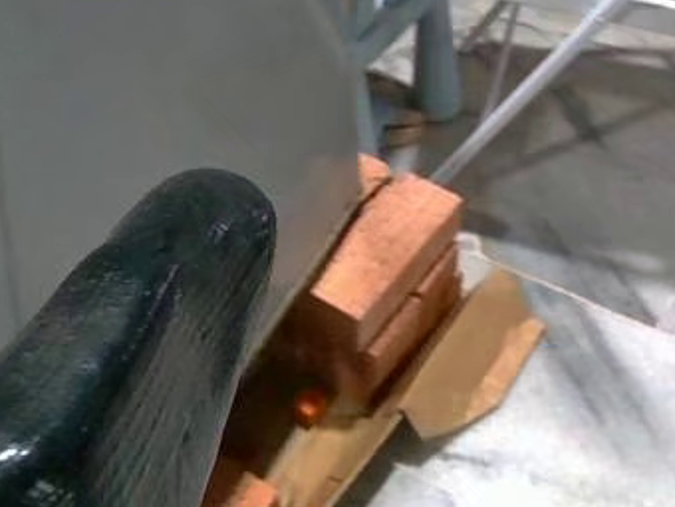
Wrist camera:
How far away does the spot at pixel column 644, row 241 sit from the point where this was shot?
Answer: 104.6 centimeters
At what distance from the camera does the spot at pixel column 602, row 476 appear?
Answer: 86.2 centimeters
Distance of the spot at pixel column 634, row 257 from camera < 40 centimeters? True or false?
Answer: False
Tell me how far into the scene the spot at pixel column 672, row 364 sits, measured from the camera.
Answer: 93.2 centimeters
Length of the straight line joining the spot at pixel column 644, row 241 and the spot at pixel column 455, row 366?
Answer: 34.5 centimeters
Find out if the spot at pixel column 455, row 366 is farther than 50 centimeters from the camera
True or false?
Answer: True
